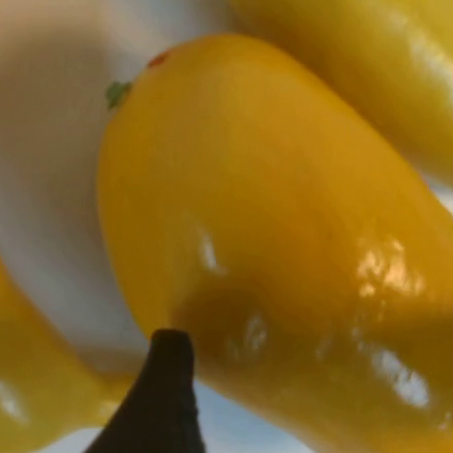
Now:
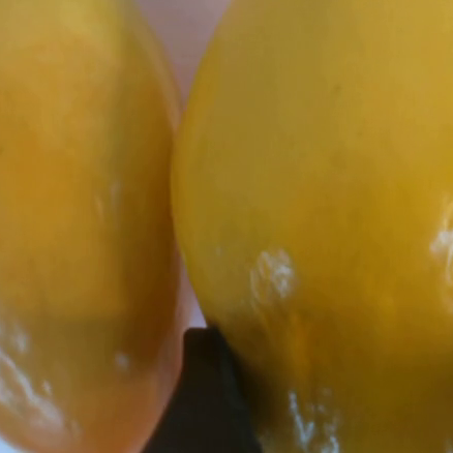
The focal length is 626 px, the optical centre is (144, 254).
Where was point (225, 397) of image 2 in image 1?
on the gripper
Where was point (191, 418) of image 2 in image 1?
on the gripper
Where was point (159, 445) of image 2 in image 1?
on the gripper
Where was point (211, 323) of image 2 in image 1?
on the gripper
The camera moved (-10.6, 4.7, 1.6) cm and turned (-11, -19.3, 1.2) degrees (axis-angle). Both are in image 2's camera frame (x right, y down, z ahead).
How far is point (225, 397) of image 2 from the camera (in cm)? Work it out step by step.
Same point in image 1: it moves with the camera, so can't triangulate
Depth ≈ 8.2 cm
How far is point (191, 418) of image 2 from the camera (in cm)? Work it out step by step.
Same point in image 1: it moves with the camera, so can't triangulate
Depth ≈ 7.5 cm
